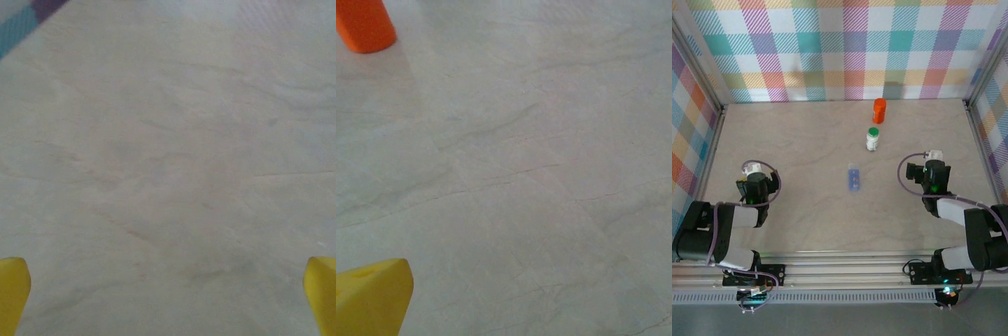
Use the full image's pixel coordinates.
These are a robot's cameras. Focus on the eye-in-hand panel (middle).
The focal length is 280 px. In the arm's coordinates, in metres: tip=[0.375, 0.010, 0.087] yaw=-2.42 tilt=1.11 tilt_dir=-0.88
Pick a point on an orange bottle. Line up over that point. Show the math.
Orange bottle: at (362, 24)
Where the gripper would land: (542, 312)
Gap right in the picture ~ -0.176 m
Gap up in the picture ~ 0.245 m
Picture right, in the arm's axes = (cos(yaw), sin(yaw)) = (cos(-2.42), sin(-2.42)) = (-0.751, -0.661)
Picture up, in the arm's axes = (-sin(yaw), cos(yaw)) = (0.661, -0.751)
Move = gap right * picture right + gap up * picture up = -0.176 * (-0.751, -0.661) + 0.245 * (0.661, -0.751) = (0.294, -0.068) m
Goal = tip + move = (0.375, 0.010) + (0.294, -0.068) = (0.669, -0.058) m
Distance to move = sqrt(0.294**2 + (-0.068)**2) = 0.302 m
Lined up to begin with (within 0.02 m)? 0.302 >= 0.02, so no
